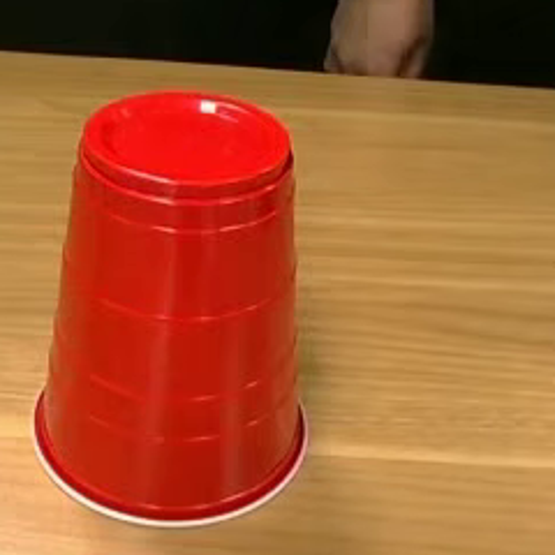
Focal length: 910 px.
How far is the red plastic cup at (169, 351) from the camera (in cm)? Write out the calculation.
True size ≈ 13.5 cm
Opposite edges: (169, 93), (169, 523)
Size in the image = 523 − 93 = 430 px
Distance = focal length × true size ÷ size in the image = 910 × 13.5 ÷ 430 = 28.6 cm
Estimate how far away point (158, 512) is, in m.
0.285
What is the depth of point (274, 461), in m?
0.291
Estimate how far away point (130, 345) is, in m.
0.264
